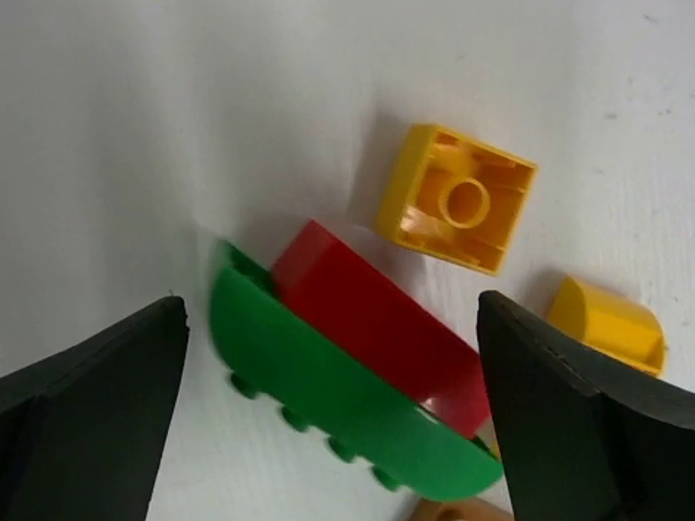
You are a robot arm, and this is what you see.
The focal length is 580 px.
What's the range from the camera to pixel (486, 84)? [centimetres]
16.5
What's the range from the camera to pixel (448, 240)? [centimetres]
15.3
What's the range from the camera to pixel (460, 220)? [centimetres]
15.0
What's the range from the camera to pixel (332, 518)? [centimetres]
18.5
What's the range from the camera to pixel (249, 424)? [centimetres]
17.1
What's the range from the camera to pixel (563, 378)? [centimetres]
9.1
